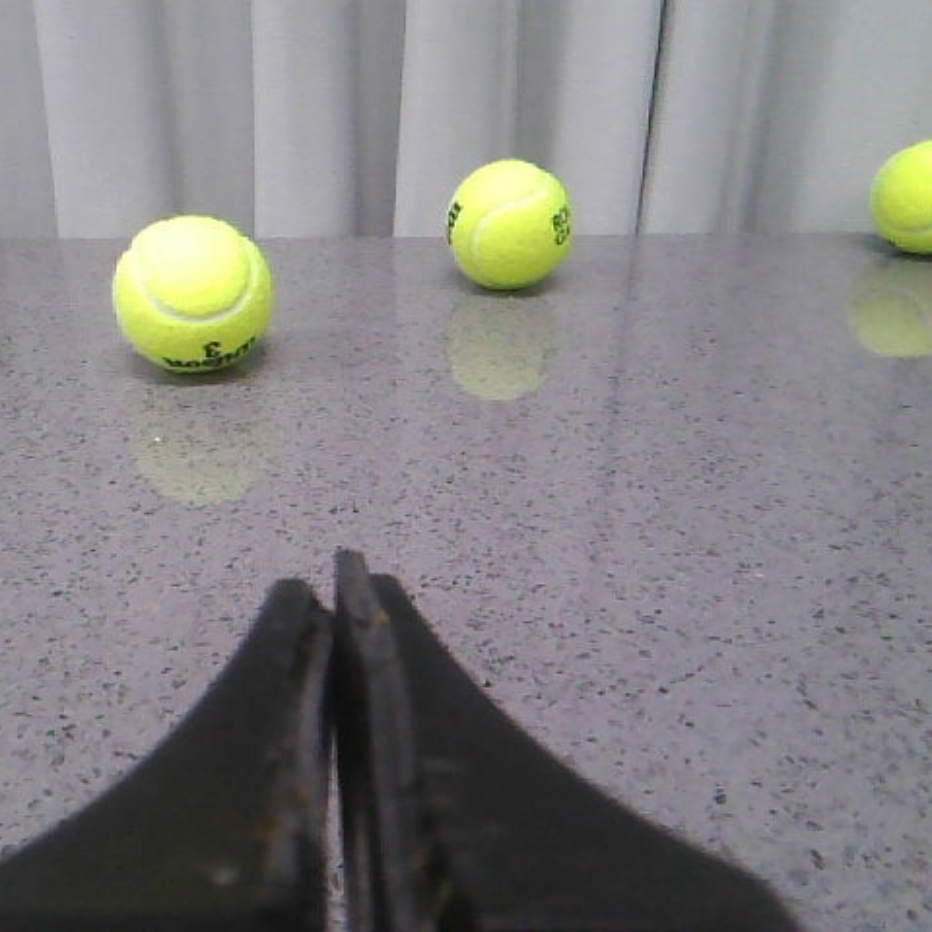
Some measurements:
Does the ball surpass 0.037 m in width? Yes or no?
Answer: yes
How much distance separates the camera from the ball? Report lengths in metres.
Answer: 0.384 m
